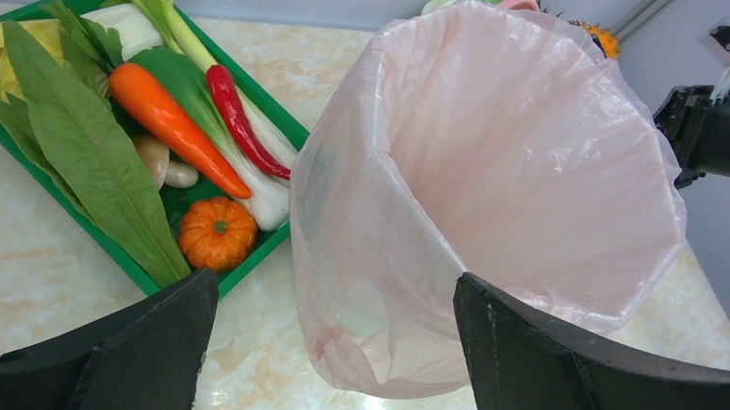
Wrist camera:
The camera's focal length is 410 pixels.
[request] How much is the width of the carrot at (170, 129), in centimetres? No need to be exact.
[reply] 3
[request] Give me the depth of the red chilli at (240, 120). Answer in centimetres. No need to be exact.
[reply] 44
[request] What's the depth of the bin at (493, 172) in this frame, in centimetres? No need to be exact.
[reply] 37
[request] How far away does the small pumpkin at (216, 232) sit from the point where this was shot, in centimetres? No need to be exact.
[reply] 41
